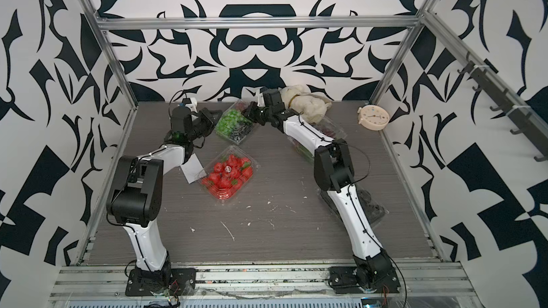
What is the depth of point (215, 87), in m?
1.202
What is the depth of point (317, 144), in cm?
69.8
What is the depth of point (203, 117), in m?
0.852
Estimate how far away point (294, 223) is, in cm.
87.0
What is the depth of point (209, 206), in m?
0.906
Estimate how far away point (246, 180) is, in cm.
91.1
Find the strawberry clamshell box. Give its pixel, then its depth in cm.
(234, 170), 91.4 cm
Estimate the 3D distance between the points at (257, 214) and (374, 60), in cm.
81.9
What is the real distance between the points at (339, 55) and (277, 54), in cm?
26.8
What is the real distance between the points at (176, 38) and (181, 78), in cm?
20.5
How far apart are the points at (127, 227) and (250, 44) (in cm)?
80.9
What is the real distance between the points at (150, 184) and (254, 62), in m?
0.747
